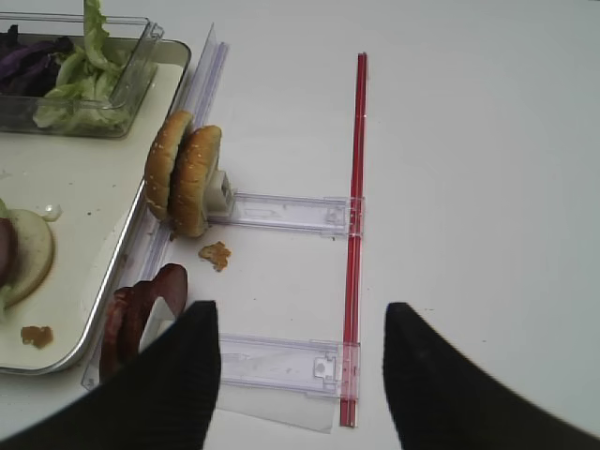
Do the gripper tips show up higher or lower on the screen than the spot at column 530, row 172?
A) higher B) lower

B) lower

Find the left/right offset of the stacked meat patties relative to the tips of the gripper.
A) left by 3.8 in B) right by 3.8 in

A) left by 3.8 in

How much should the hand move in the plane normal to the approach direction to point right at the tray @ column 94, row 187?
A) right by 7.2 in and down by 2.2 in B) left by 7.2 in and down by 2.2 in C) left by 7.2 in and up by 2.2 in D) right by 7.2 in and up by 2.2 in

B) left by 7.2 in and down by 2.2 in

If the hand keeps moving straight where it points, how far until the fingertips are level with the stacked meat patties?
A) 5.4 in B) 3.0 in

A) 5.4 in

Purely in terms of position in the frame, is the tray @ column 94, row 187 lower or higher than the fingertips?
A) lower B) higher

B) higher

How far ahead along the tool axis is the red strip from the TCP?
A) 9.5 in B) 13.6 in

A) 9.5 in

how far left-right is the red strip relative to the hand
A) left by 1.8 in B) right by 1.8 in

B) right by 1.8 in

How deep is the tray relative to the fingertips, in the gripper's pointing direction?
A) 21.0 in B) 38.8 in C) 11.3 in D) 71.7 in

C) 11.3 in

